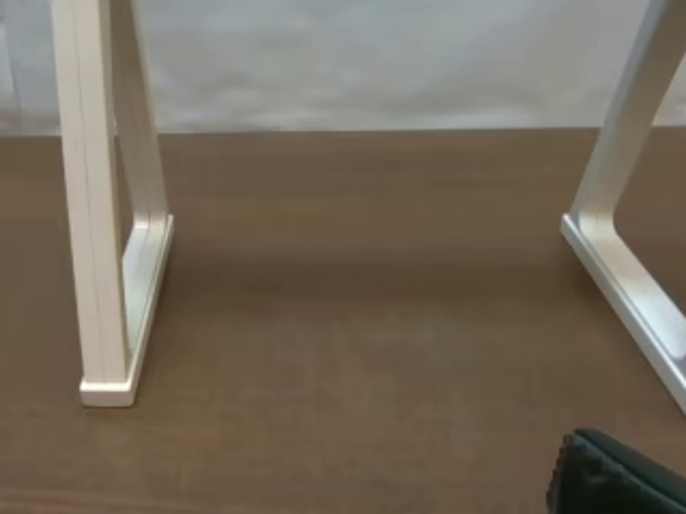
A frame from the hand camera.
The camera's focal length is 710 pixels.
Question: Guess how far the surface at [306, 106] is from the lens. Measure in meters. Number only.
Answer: 0.616

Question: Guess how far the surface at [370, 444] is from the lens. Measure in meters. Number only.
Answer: 0.330

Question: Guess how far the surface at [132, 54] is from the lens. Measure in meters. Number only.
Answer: 0.357

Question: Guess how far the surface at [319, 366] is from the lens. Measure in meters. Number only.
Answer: 0.372

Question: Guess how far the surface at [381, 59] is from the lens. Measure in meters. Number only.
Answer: 0.600

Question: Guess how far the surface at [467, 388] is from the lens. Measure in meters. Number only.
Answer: 0.366

